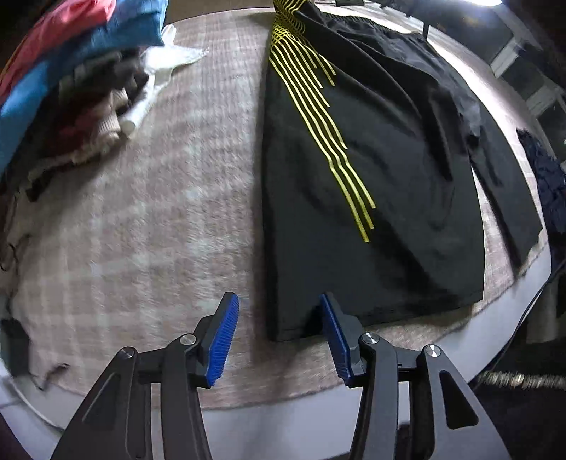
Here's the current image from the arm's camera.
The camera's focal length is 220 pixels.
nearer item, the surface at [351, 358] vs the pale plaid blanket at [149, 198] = The surface at [351, 358]
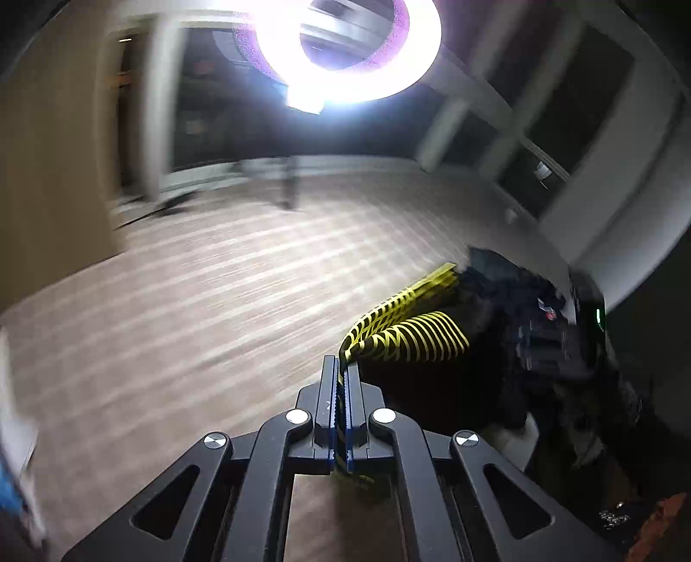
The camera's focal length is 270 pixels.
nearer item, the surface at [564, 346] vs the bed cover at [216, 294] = The surface at [564, 346]
